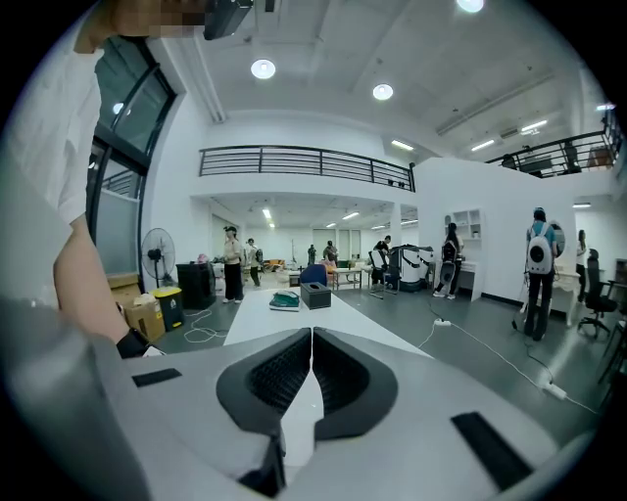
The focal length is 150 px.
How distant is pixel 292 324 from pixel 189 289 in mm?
2771

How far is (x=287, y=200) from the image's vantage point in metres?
3.906

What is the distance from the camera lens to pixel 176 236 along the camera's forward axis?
241.2 cm

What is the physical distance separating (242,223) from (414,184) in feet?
21.740

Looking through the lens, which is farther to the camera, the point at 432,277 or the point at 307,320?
the point at 432,277

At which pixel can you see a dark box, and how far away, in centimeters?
[316, 295], 74.6 centimeters

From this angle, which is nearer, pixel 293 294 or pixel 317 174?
pixel 293 294

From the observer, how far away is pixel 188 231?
2.808 m

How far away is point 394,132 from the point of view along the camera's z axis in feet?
12.343

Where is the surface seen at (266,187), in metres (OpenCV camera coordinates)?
(-1.074, -1.564, 3.131)

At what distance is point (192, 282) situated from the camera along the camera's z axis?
224.3cm

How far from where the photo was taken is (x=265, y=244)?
6.117 m

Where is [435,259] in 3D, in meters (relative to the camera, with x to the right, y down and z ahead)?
(3.268, 0.117, 3.316)

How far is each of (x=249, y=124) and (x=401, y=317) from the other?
5.619m

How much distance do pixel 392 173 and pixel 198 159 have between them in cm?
562.5

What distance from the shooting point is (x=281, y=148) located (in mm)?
3152

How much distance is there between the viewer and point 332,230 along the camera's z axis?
247.48 inches

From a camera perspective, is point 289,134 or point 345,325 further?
point 289,134
